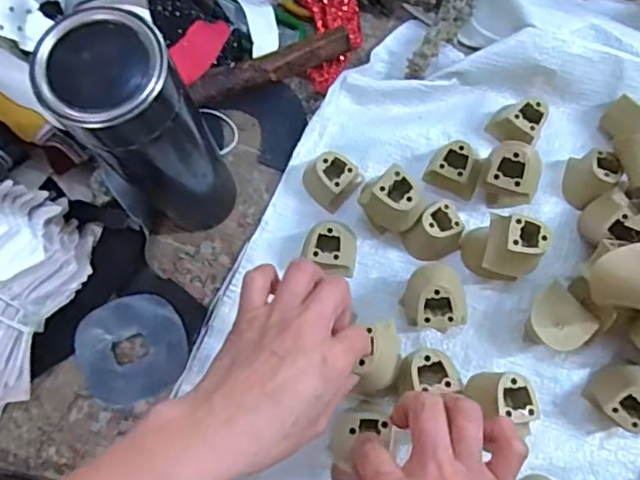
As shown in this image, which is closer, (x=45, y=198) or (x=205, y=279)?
(x=45, y=198)

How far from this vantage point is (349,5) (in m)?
0.509

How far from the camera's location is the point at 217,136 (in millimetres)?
507

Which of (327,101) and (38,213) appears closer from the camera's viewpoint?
(38,213)

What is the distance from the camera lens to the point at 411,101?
506 millimetres

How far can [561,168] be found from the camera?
0.485 meters

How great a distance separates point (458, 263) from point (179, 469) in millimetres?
276

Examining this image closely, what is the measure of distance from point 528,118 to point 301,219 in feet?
0.674

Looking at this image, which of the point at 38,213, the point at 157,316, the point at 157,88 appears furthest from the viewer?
the point at 157,316

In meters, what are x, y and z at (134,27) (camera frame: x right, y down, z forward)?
(-0.088, -0.101, 0.272)

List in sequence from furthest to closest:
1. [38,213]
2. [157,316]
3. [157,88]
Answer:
[157,316] > [38,213] > [157,88]

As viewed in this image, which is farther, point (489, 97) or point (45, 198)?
point (489, 97)

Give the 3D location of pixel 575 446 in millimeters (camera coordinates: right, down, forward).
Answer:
(190, 153, 428)

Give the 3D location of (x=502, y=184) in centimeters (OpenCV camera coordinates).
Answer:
(13.7, -4.2, 42.1)

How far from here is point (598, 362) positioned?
442mm

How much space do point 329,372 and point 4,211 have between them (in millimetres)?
252

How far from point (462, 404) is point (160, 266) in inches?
10.72

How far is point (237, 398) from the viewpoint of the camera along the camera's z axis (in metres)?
0.300

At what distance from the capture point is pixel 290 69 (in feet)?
1.610

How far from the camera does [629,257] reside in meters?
0.379

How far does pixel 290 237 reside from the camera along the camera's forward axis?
485 mm

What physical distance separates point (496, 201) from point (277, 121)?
0.661 feet

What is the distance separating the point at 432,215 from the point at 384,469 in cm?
19.9
